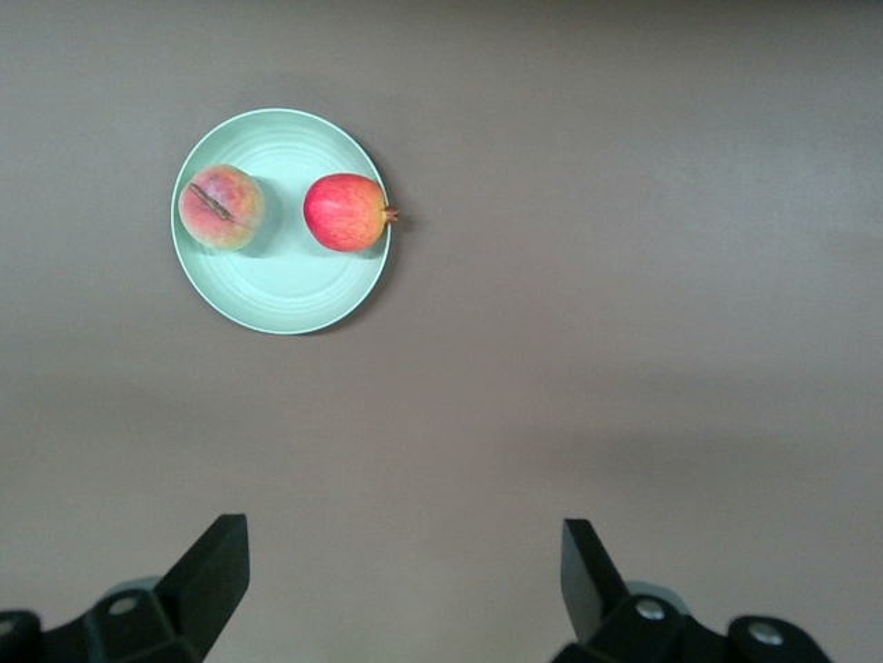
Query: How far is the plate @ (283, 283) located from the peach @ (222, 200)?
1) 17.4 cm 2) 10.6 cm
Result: 2
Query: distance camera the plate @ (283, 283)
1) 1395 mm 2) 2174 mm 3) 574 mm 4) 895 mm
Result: 3
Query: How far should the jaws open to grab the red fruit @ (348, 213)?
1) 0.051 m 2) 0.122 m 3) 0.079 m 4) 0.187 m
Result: 3
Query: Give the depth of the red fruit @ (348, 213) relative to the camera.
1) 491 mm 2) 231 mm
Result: 1
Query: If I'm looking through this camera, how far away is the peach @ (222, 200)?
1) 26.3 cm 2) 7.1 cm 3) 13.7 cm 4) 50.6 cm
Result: 4
